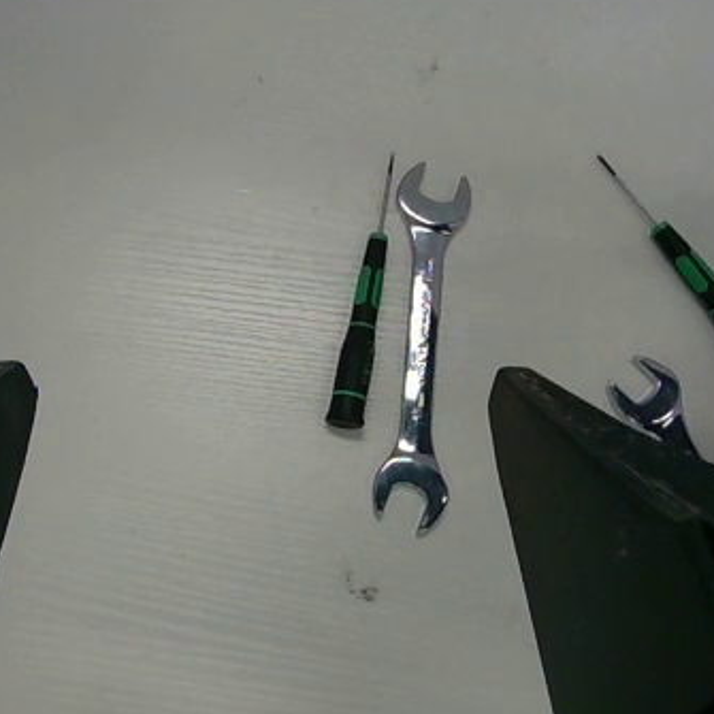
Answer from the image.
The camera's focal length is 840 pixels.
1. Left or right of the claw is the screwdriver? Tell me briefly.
Relative to my fingers, the screwdriver is on my right.
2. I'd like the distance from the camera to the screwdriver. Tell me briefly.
Measured from the camera, the screwdriver is 39.2 cm away.
